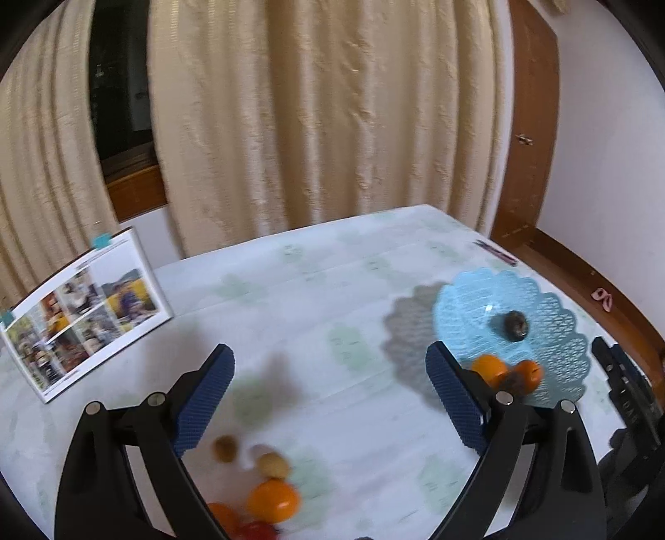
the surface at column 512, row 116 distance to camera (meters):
0.962
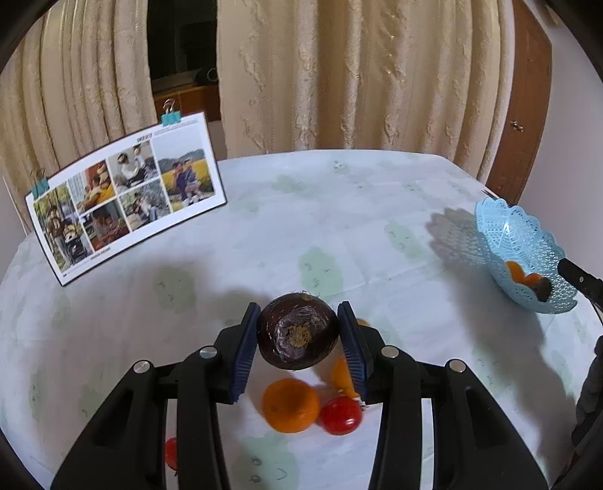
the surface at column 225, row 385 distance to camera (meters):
0.064
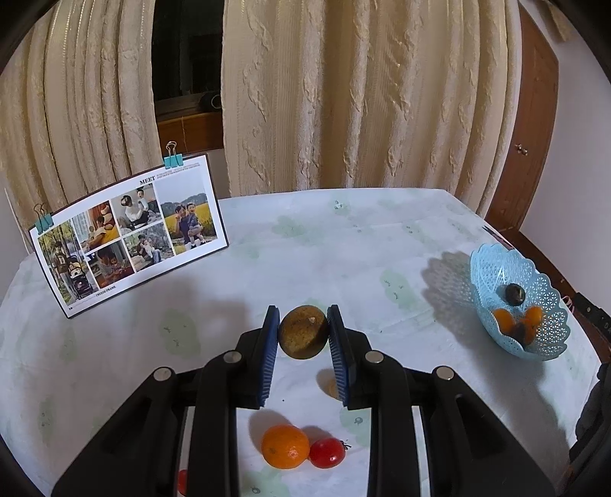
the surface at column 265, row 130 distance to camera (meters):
0.558
